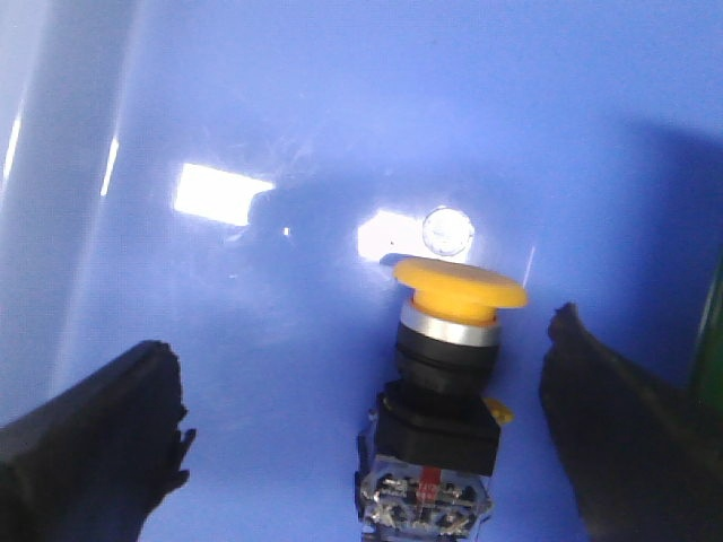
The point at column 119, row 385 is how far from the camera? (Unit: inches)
From the viewpoint of this photo, the point at column 119, row 385 is 3.4 inches away.

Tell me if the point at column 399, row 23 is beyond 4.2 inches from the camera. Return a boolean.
True

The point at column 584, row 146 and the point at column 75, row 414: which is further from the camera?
Out of the point at column 584, row 146 and the point at column 75, row 414, the one further from the camera is the point at column 584, row 146.

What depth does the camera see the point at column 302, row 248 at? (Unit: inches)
Seen from the camera, the point at column 302, row 248 lies at a depth of 6.9 inches.

